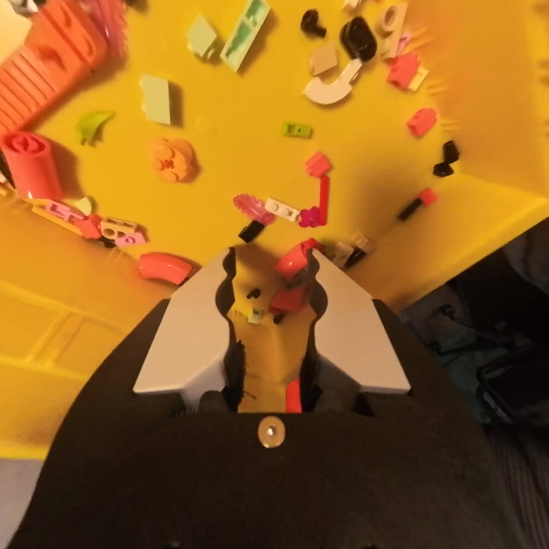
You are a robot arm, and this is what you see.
Query: Kindly provide the distance between the spot at (248, 165) and the yellow tray at (208, 74).
Result: Estimated: 0.041 m.
Query: the camera and the spot at (59, 254) more than 0.2 m apart?
Result: no
Query: Which of the spot at (395, 511) and the yellow tray at (208, 74) is the camera farther from?
Result: I think the yellow tray at (208, 74).
Query: The spot at (195, 351) vs the spot at (402, 476): is the first one nearer the camera?
Result: no
Query: Give the depth of the spot at (217, 265) relative to the camera.
Result: Around 0.113 m.
Query: does the camera sit more than 0.077 m from the spot at (248, 165)
Result: yes
Query: If I'm looking through this camera, how far away is the spot at (171, 290)?
Result: Looks like 0.159 m.
